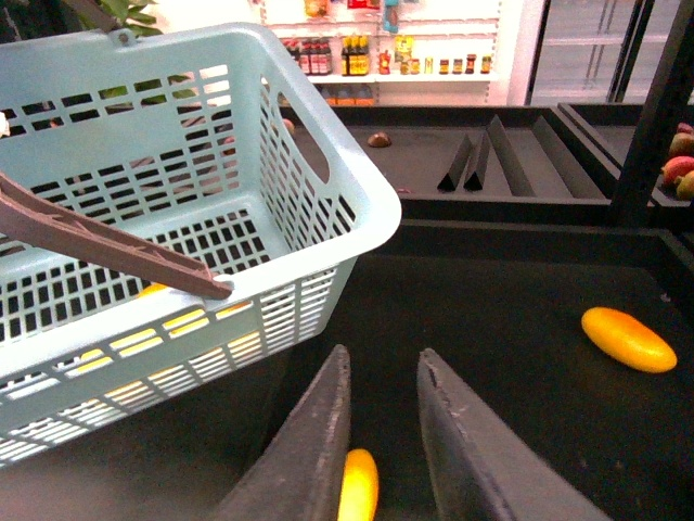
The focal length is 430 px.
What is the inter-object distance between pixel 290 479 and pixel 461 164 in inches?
48.05

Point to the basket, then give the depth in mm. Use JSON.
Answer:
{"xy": [326, 262], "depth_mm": 247}

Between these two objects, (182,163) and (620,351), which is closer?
(182,163)

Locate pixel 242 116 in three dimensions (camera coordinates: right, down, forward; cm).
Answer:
(-11.0, -15.6, 45.2)

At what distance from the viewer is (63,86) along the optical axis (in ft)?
1.184

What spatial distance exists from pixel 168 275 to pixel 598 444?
0.539 metres

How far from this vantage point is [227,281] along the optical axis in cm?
22.9

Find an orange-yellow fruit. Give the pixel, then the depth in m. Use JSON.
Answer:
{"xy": [358, 490], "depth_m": 0.436}

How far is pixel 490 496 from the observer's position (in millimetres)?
63

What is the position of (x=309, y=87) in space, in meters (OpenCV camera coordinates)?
(-0.031, -0.144, 0.349)

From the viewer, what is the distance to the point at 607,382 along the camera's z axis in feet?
1.918

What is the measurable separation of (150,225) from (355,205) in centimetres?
30.0

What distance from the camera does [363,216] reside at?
0.947 ft

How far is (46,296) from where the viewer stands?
0.438 metres

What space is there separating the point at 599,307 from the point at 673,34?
0.435m

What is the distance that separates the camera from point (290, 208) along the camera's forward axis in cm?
42.6

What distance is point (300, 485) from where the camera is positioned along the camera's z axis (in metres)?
0.060

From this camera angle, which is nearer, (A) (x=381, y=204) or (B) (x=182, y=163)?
(A) (x=381, y=204)

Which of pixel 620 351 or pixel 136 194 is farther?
pixel 620 351
